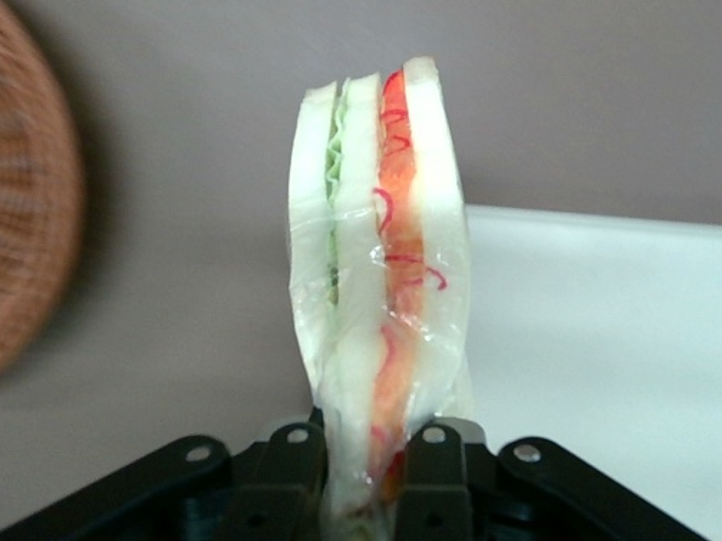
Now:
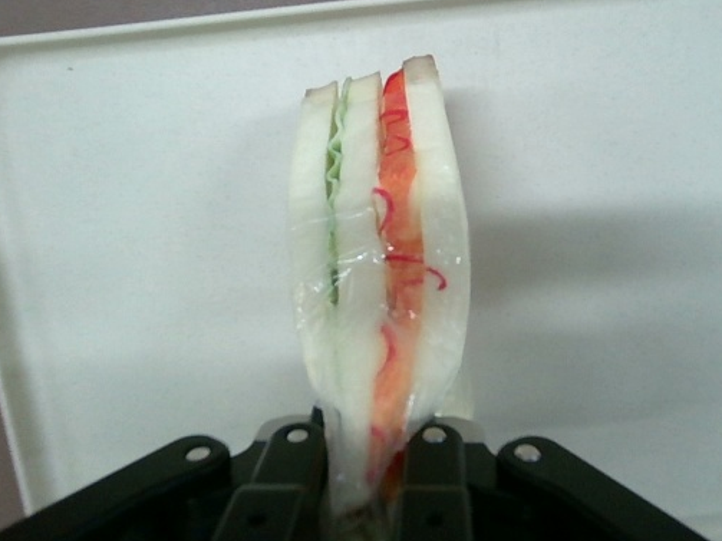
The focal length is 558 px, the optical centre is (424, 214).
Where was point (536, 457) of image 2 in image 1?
on the gripper
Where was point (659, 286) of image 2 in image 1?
[711, 396]
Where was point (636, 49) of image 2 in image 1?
out of view
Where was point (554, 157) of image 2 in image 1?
[670, 314]
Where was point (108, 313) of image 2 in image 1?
hidden
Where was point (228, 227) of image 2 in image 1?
[476, 323]
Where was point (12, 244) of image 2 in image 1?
hidden
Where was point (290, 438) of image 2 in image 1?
on the gripper
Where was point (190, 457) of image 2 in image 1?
on the gripper
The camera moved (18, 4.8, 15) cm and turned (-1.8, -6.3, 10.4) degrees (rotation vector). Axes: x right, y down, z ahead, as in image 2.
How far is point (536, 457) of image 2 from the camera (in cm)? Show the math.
Match in image 1: it moves with the camera, so can't triangulate
Estimated depth ≈ 10.7 cm
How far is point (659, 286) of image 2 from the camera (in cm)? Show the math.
Match in image 1: (711, 396)
Lens distortion: small
With the camera's turn undone = (711, 396) rotated by (1.8, 6.3, -10.4) degrees = (820, 325)
Shift in x = 820 - 659 = 161 px
Pixels from centre = 820 - 424 = 396 px
Depth = (focal length × move right - pixels from centre × move ahead) / shift = (558 × 18 - 396 × 15) / 161 = (10044 - 5940) / 161 = 4104 / 161 = 25.5 cm
